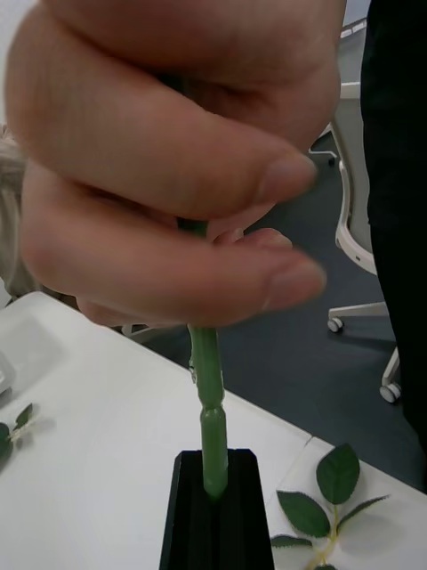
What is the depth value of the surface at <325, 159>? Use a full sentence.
The surface at <325, 159> is at a depth of 129.4in.
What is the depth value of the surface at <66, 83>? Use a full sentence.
The surface at <66, 83> is at a depth of 2.4in.
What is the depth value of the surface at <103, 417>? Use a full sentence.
The surface at <103, 417> is at a depth of 20.7in.
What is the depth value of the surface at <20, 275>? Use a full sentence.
The surface at <20, 275> is at a depth of 44.1in.
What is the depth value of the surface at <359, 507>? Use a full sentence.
The surface at <359, 507> is at a depth of 12.1in.
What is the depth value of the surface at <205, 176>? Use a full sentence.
The surface at <205, 176> is at a depth of 2.6in.
